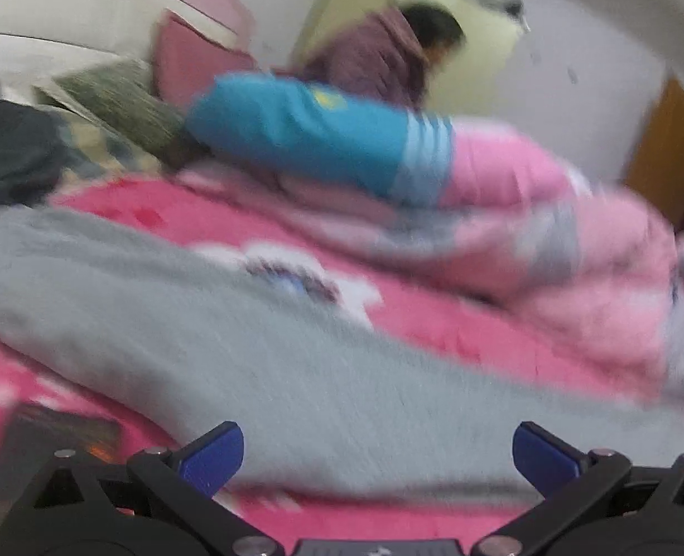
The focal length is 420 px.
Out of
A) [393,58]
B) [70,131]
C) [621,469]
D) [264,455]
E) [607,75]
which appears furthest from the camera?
[607,75]

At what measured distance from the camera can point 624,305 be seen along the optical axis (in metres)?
0.686

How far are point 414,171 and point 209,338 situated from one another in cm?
44.9

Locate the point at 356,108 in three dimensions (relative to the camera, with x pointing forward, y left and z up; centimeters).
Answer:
(66.5, -2.0, 29.0)

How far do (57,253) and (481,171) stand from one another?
63.1 cm

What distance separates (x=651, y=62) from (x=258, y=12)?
8.616ft

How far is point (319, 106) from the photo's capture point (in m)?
0.649

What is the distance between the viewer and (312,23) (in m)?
2.038

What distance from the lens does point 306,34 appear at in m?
2.057

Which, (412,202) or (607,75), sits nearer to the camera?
(412,202)

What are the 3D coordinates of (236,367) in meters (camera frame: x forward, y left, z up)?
(0.280, 0.075, -0.061)

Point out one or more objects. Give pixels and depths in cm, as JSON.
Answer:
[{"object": "garment", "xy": [319, 382], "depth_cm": 31.2}, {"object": "purple jacket", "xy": [380, 58], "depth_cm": 91.8}]

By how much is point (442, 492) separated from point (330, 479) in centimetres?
7.8

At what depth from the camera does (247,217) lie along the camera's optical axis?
664mm

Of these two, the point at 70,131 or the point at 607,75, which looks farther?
the point at 607,75

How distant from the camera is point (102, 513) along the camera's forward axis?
5.9 centimetres

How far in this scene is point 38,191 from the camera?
1.367 ft

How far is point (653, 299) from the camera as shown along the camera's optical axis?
0.714 meters
